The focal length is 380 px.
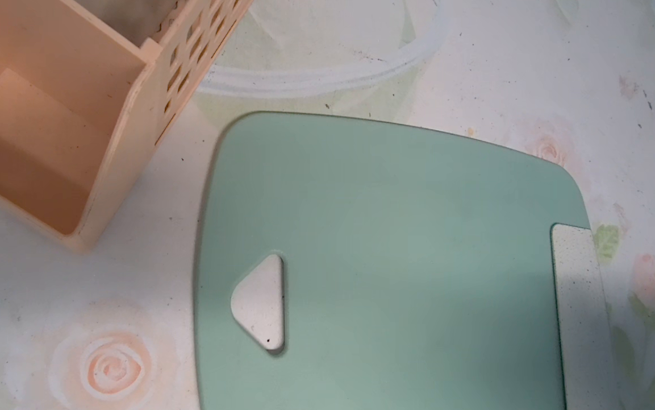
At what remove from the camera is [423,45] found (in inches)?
12.99

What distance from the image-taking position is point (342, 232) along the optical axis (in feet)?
0.858

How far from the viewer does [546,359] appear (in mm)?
322

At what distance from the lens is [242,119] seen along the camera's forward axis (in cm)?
24.5

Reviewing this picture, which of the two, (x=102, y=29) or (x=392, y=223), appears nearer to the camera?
(x=102, y=29)

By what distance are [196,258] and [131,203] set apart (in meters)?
0.047

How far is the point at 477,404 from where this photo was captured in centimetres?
28.3

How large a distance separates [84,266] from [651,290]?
1.573ft

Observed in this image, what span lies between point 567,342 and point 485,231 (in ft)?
0.371

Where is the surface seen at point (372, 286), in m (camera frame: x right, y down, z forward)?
(0.029, 0.053, 0.263)

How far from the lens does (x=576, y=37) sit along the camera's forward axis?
1.392ft

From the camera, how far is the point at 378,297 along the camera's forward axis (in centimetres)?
26.4

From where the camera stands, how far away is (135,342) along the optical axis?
0.190 metres

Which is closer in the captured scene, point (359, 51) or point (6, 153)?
point (6, 153)

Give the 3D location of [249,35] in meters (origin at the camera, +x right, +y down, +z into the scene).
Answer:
(-0.054, -0.104, 0.259)

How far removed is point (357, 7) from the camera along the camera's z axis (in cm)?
30.7

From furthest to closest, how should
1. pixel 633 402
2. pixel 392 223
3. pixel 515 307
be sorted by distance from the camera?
pixel 633 402
pixel 515 307
pixel 392 223

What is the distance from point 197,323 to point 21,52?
0.151 meters

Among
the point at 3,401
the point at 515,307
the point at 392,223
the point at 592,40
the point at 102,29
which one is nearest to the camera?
the point at 102,29

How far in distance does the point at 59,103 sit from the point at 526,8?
0.398m

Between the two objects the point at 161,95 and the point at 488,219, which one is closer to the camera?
the point at 161,95

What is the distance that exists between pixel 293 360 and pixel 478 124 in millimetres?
233

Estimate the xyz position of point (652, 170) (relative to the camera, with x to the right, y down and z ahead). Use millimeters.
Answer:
(316, -28, 436)
